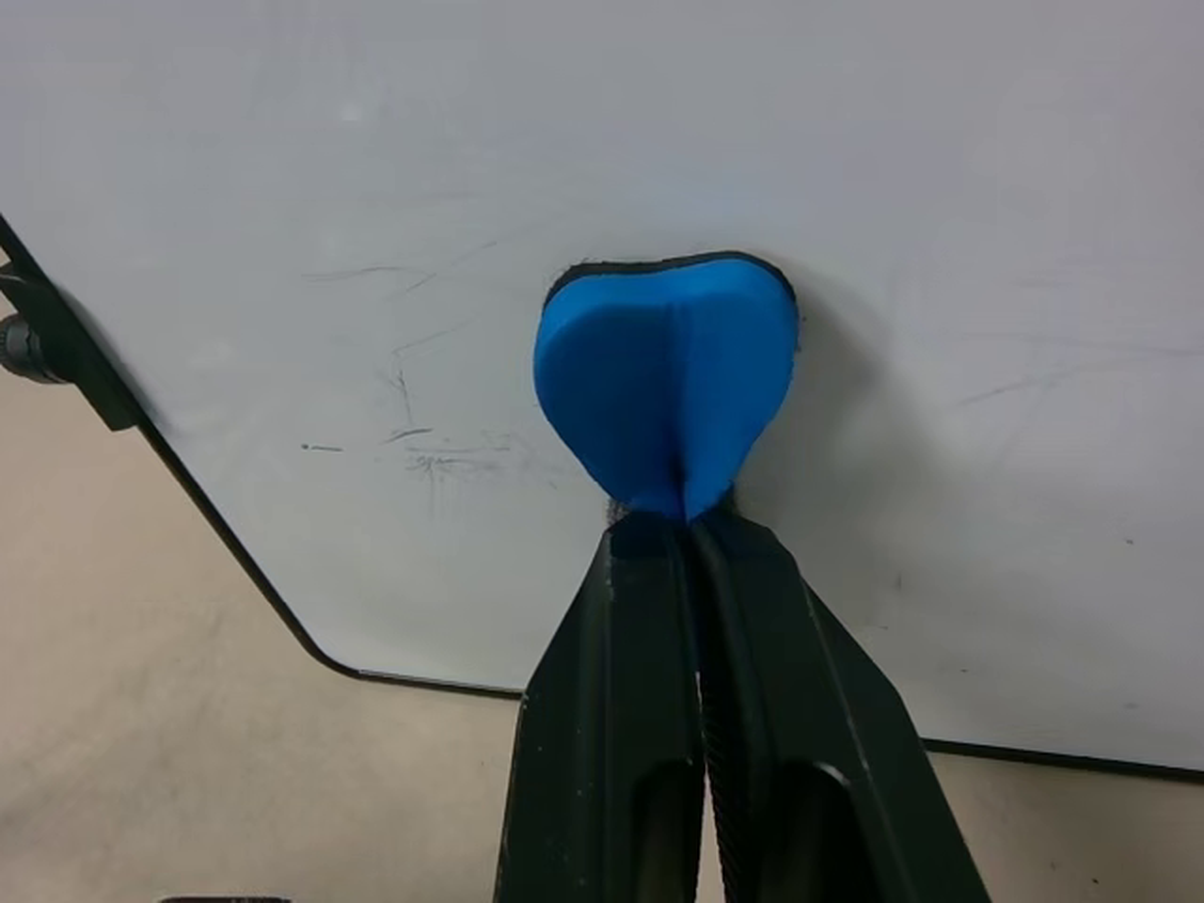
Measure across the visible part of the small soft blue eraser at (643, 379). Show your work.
Actual size ~ 2.7 cm
Opposite edges: (532, 369), (785, 394)
Size in pixels = sqrt((785 - 532)**2 + (394 - 369)**2) = 254 px
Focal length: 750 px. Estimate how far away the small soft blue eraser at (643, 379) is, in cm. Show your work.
Distance = focal length * actual size / size in pixels = 750 * 2.7 / 254 = 8.0 cm
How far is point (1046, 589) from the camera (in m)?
0.109
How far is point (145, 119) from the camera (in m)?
0.087
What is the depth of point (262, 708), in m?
0.202
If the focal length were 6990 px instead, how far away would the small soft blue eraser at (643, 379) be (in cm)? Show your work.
Distance = focal length * actual size / size in pixels = 6990 * 2.7 / 254 = 74.3 cm
